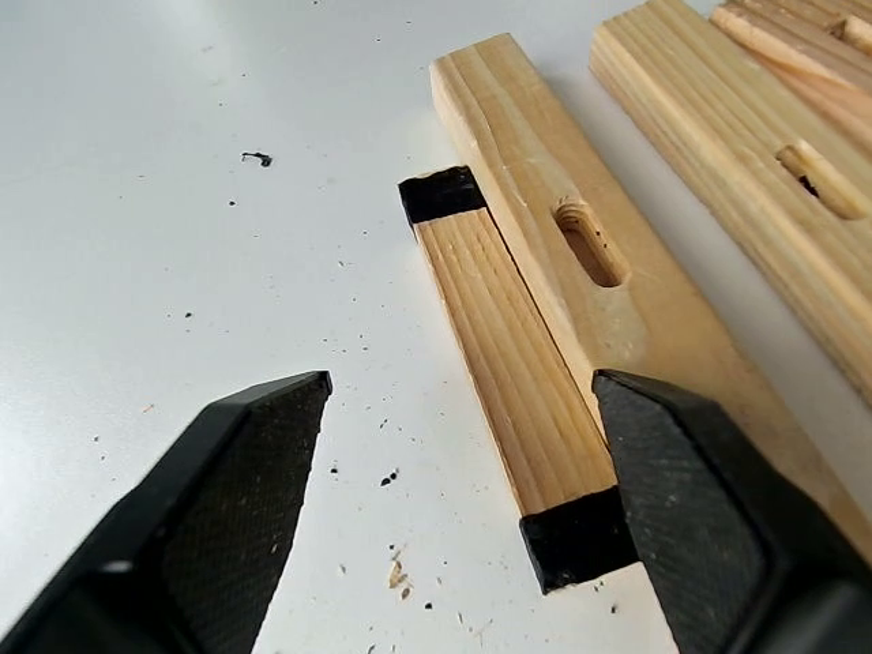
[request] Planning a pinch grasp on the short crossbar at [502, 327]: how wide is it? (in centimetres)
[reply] 2.6 cm.
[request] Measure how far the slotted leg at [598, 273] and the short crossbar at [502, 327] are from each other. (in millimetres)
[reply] 32 mm.
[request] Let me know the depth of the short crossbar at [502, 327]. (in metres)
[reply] 0.123 m.
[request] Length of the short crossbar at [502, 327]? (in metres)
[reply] 0.135 m.
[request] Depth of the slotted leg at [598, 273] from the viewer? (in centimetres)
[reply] 12.0 cm.
